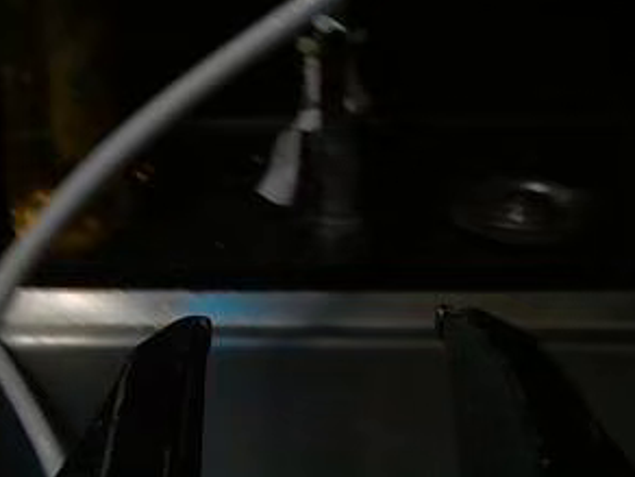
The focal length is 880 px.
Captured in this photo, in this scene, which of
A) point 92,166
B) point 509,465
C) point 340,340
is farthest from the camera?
point 340,340

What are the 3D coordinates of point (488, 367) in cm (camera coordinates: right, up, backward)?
(1.8, -1.3, -9.4)

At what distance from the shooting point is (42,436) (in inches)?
16.52

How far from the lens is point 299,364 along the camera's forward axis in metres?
0.42

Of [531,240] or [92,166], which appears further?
[531,240]

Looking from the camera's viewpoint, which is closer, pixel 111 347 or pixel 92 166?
pixel 92 166

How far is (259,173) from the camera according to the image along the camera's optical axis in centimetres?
50.7

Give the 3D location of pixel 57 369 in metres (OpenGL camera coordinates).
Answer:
(-0.129, -0.064, -0.428)

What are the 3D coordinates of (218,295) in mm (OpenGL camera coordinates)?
(-49, -28, -434)

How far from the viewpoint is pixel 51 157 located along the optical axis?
1.465 feet

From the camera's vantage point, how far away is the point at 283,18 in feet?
1.10

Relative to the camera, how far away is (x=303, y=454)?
0.43m

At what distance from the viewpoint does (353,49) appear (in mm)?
421

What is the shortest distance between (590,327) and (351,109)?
15.0 cm

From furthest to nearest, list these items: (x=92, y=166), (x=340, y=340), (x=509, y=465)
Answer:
(x=340, y=340) → (x=92, y=166) → (x=509, y=465)

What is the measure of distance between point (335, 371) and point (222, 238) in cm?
10.4

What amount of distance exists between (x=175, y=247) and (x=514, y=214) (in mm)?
181

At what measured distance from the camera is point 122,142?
0.34 meters

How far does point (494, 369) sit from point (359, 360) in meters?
0.33

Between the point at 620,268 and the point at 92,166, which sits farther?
the point at 620,268

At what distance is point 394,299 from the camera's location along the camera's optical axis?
42.7cm

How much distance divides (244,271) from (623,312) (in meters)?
0.18
